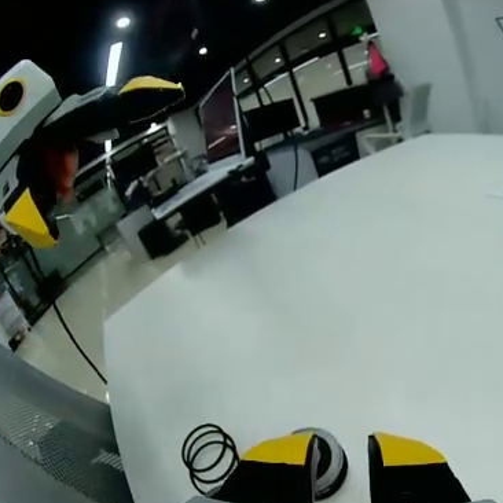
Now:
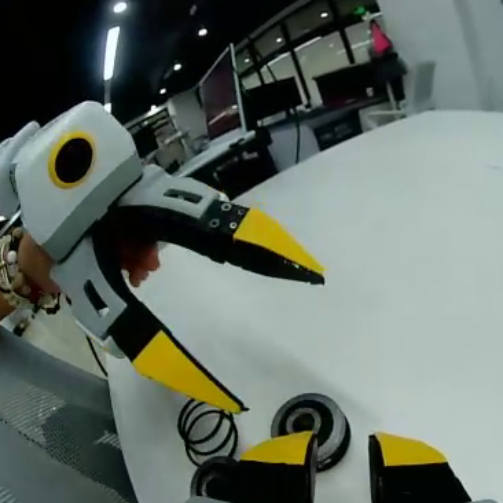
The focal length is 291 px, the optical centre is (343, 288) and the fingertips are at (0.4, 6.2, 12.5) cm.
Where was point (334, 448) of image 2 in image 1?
[332, 478]
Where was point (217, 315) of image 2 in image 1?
[216, 337]
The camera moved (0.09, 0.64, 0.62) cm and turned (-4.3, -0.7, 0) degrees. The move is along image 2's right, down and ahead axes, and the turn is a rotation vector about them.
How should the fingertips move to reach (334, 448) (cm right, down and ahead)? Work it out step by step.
Match in image 1: (332, 478)
Lens distortion: too large to triangulate
Depth ~ 13.2 cm
Right of the camera ~ -0.5 cm
Down from the camera ~ 8.2 cm
From the fingertips = (right, down, depth) - fingertips = (-0.5, 8.2, 13.2) - (0.4, 6.2, 12.5) = (-0.9, 2.0, 0.7) cm
Is that point where the fingertips would close? no
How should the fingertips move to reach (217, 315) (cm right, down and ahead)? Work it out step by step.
Match in image 1: (216, 337)
Lens distortion: too large to triangulate
Depth ~ 27.2 cm
Right of the camera ~ -12.6 cm
Down from the camera ~ 2.7 cm
From the fingertips = (right, down, depth) - fingertips = (-12.6, 2.7, 27.2) - (0.4, 6.2, 12.5) = (-13.0, -3.5, 14.7) cm
Is that point where the fingertips would close? no
